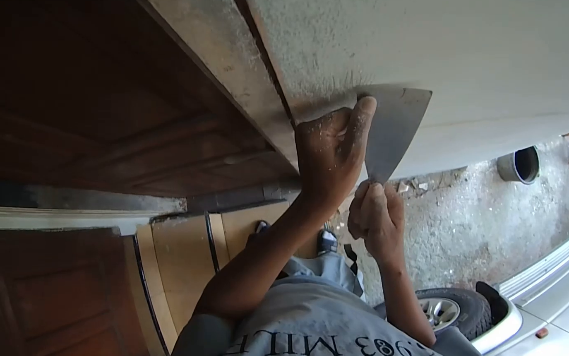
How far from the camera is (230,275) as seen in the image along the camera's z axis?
0.965 ft

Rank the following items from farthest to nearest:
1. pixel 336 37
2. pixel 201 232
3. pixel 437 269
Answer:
pixel 437 269
pixel 201 232
pixel 336 37

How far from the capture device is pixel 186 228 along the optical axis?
4.191 ft

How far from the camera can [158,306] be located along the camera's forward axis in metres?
1.145

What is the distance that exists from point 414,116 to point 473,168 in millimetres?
1806

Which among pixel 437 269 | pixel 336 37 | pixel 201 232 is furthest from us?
pixel 437 269

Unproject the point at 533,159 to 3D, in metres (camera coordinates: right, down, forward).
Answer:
(1.996, -0.161, 1.296)

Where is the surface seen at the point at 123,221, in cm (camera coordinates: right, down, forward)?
(-80.8, 21.4, 107.6)

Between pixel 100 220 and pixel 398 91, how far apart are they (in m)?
1.180

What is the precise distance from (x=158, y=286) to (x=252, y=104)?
4.604ft

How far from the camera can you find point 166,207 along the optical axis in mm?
1334

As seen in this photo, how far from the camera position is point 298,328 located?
9.32 inches

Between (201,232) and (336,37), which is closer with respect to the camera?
(336,37)

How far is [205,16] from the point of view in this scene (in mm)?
102

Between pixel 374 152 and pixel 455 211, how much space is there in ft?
5.501

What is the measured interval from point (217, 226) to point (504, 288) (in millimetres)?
1749

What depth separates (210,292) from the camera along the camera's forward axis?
0.306 m

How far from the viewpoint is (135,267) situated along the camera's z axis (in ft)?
3.709

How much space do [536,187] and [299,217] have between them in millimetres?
2559

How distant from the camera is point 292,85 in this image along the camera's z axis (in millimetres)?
186

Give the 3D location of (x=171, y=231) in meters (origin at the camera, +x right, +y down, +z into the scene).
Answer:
(-0.631, 0.295, 1.298)
